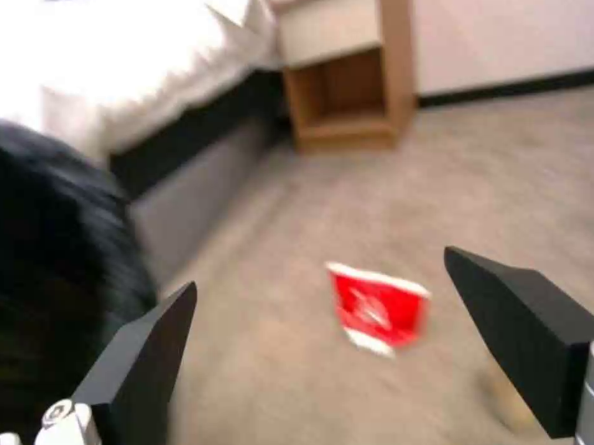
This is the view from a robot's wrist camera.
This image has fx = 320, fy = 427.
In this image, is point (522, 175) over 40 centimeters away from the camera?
Yes
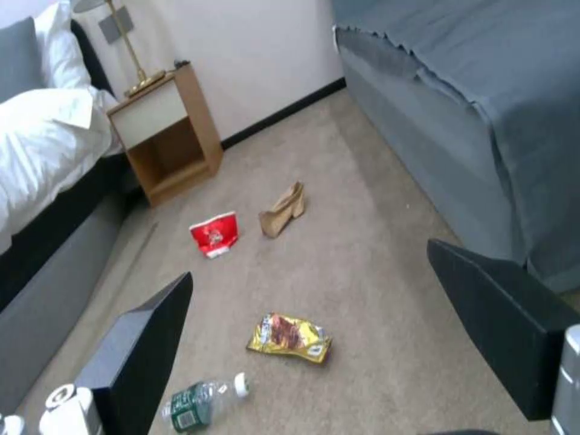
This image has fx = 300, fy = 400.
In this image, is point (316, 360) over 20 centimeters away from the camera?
Yes
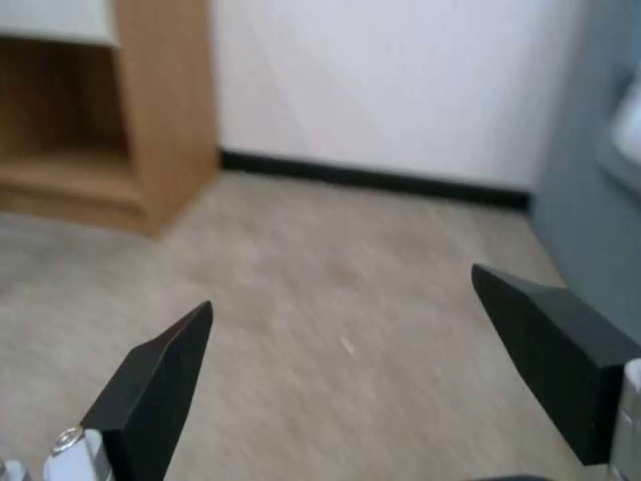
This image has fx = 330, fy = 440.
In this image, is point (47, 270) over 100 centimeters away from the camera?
No
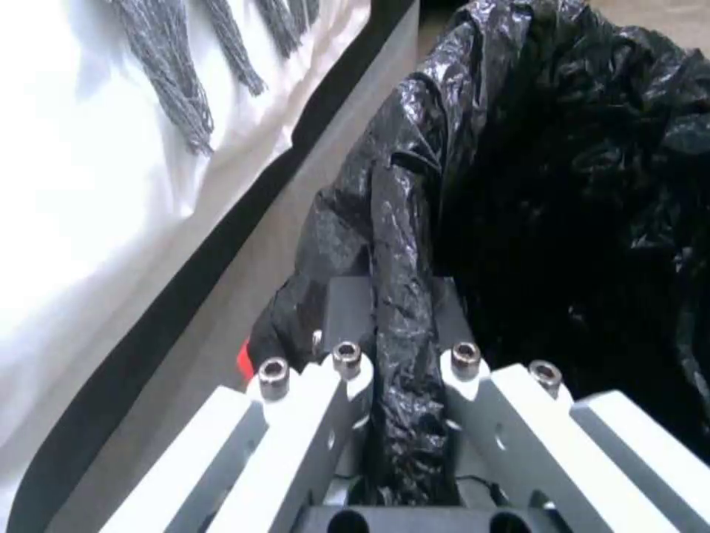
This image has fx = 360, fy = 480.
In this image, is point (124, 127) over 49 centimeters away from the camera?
No
